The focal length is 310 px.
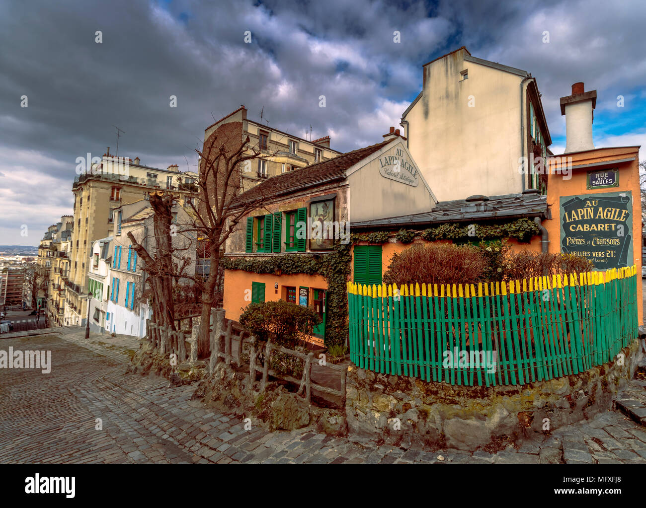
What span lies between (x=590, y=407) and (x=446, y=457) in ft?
8.30

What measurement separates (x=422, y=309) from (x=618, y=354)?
4.13 metres

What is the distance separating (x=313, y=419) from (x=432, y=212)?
8.32 meters

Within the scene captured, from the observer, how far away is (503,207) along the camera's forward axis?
356 inches

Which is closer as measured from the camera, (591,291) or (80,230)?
(591,291)

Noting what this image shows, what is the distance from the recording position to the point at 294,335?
7.35 metres

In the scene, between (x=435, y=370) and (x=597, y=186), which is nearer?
(x=435, y=370)

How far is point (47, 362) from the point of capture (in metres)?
16.1

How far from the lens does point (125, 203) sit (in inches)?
1655

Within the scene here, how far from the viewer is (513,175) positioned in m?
15.4

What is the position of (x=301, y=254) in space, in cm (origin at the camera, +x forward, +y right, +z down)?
(1296, -88, 0)

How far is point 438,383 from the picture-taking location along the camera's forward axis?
15.0 ft

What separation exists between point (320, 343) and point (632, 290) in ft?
29.8

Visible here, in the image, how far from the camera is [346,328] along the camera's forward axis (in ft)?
36.1

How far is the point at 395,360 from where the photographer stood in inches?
191

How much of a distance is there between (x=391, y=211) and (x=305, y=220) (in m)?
3.73

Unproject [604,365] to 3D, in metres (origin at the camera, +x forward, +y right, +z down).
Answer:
(5.22, 4.74, 1.88)

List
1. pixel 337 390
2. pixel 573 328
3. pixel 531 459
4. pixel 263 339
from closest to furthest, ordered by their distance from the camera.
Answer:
pixel 531 459 → pixel 573 328 → pixel 337 390 → pixel 263 339

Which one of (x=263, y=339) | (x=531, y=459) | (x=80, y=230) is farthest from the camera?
(x=80, y=230)

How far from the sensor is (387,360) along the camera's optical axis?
4.92m

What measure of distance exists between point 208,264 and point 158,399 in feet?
61.6

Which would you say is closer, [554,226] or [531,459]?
[531,459]

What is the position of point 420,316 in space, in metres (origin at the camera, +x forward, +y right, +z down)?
(4.76, 1.50, 0.95)
